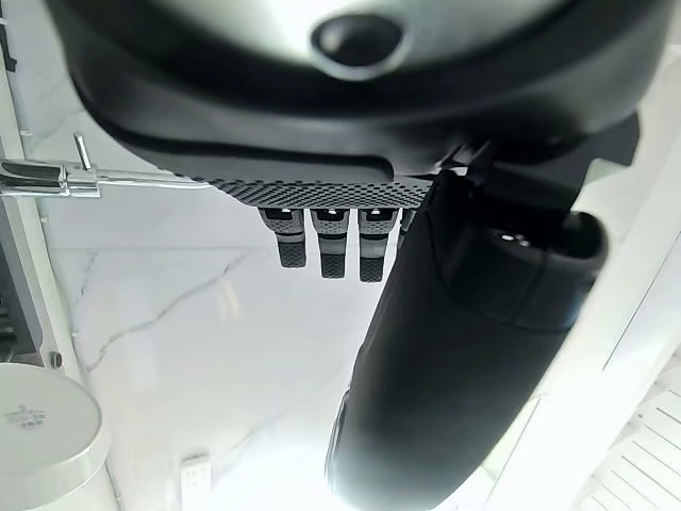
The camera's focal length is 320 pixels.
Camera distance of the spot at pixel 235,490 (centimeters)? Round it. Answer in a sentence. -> In camera coordinates, the spot at pixel 235,490 has a depth of 95 cm.
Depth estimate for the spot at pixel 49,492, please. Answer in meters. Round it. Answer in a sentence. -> Relative to the camera, the spot at pixel 49,492 sits at a depth of 0.27 m.
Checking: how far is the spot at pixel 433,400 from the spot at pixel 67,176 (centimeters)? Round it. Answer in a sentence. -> Measured in 3D, the distance from the spot at pixel 433,400 to the spot at pixel 67,176 is 48 cm.
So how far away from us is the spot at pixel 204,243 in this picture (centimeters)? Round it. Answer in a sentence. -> The spot at pixel 204,243 has a depth from the camera of 61 cm.
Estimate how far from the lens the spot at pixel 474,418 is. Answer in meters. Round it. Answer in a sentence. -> Looking through the camera, the spot at pixel 474,418 is about 0.07 m away.
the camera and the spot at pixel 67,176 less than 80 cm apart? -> Yep
